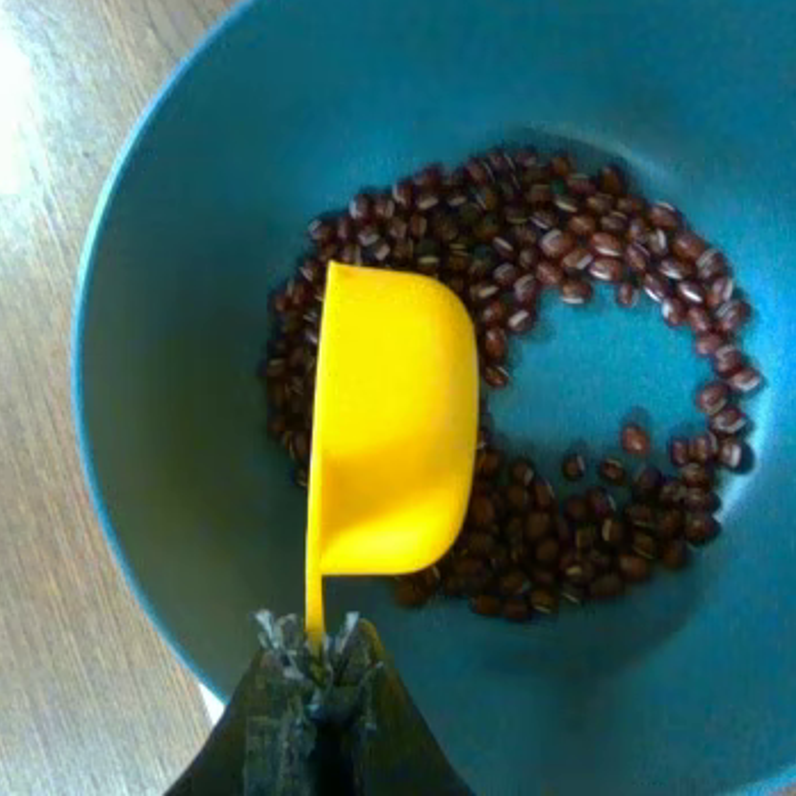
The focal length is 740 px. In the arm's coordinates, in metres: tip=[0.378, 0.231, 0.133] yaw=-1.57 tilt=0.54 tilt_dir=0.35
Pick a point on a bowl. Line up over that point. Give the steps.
Bowl: at (792, 110)
Where the gripper would land: (426, 529)
Gap right in the picture ≈ 0.083 m
Gap up in the picture ≈ 0.098 m
Picture right, in the arm's axes = (cos(yaw), sin(yaw)) = (cos(-1.57), sin(-1.57)) = (0.001, -1.000)
Picture up, in the arm's axes = (-sin(yaw), cos(yaw)) = (1.000, 0.001)
Move = gap right * picture right + gap up * picture up = 0.083 * (0.001, -1.000) + 0.098 * (1.000, 0.001) = (0.098, -0.083) m
New position = tip + move = (0.378, 0.231) + (0.098, -0.083) = (0.476, 0.148) m
Distance to move = sqrt(0.098^2 + (-0.083)^2) = 0.128 m
Lined up already (within 0.02 m)? 0.128 >= 0.02, so no
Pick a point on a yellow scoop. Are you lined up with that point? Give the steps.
Yellow scoop: at (393, 441)
Where the gripper would land: (426, 529)
Gap right in the picture ≈ 0.003 m
Gap up in the picture ≈ 0.028 m
Picture right, in the arm's axes = (cos(yaw), sin(yaw)) = (cos(-1.57), sin(-1.57)) = (0.001, -1.000)
Picture up, in the arm's axes = (-sin(yaw), cos(yaw)) = (1.000, 0.001)
Move = gap right * picture right + gap up * picture up = 0.003 * (0.001, -1.000) + 0.028 * (1.000, 0.001) = (0.028, -0.003) m
New position = tip + move = (0.378, 0.231) + (0.028, -0.003) = (0.406, 0.228) m
Distance to move = sqrt(0.028^2 + (-0.003)^2) = 0.028 m
Lined up (within 0.02 m)? 0.028 >= 0.02, so no
